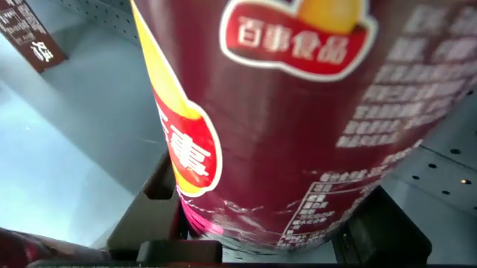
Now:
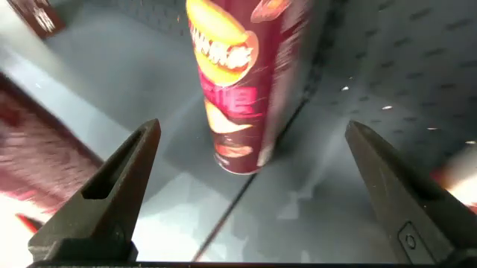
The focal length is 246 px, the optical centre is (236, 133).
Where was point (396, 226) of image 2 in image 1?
on the gripper
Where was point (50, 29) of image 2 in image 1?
[47, 59]
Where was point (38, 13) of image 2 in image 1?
[34, 42]
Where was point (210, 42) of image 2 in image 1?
moved
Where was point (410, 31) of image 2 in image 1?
out of view
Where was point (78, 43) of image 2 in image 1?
[78, 76]
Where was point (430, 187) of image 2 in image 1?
on the gripper
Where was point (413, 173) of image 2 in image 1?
on the gripper
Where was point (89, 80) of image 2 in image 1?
[87, 122]
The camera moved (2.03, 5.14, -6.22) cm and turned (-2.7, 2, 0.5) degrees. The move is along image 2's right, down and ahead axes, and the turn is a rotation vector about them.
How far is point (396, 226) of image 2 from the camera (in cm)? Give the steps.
In image 1: it moves with the camera, so can't triangulate
Depth: about 8.3 cm
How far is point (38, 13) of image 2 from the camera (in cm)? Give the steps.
In image 1: (34, 42)
Lens distortion: small
Corrected for the turn = (34, 42) rotated by (2.7, -2, -0.5) degrees = (14, 27)
Shift in x = 14 - 38 = -24 px
Pixels from centre = 14 - 236 = -222 px
Depth = (focal length * move right - pixels from centre * move ahead) / shift = (246 * 2.03 - (-222) * (-6.22)) / (-24) = (499.38 - 1380.84) / (-24) = -881.46 / (-24) = 36.7 cm
